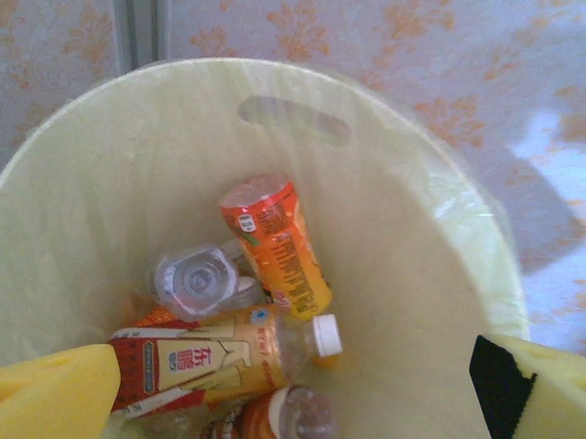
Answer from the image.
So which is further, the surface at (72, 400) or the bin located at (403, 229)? the bin located at (403, 229)
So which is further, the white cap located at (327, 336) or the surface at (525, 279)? the surface at (525, 279)
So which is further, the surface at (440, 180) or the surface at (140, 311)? the surface at (140, 311)
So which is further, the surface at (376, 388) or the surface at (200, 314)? the surface at (376, 388)
